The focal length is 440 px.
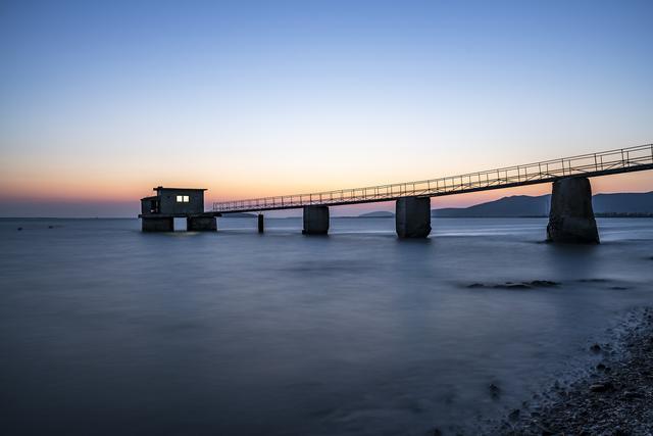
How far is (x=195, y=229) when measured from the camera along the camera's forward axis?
6431 centimetres

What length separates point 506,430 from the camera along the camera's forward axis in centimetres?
432

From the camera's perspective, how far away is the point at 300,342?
320 inches

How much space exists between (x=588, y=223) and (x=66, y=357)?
3003 centimetres

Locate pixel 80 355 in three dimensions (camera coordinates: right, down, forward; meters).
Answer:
(-4.10, 2.29, 7.31)

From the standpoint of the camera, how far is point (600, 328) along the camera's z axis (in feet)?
27.8

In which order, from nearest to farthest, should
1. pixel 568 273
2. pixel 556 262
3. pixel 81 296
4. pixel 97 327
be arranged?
pixel 97 327, pixel 81 296, pixel 568 273, pixel 556 262

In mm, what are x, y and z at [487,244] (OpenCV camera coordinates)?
(13817, 2281, 37781)

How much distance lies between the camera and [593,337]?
25.6ft

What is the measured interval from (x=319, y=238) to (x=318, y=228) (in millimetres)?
5647

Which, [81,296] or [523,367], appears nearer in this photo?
[523,367]

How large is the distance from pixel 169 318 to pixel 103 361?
3491 mm

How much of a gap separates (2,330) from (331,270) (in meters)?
13.3

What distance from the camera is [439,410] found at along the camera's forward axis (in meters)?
4.95

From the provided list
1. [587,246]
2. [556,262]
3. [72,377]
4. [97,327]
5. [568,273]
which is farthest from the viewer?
[587,246]

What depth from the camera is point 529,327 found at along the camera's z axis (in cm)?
873

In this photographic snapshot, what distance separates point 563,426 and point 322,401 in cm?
256

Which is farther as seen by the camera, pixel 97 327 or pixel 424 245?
pixel 424 245

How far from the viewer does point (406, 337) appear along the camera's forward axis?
27.2 feet

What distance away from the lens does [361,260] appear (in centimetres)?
2448

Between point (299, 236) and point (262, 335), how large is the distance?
4383 cm

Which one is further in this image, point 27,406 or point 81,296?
point 81,296

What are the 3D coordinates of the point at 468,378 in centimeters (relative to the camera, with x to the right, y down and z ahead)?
(194, 218, 598)
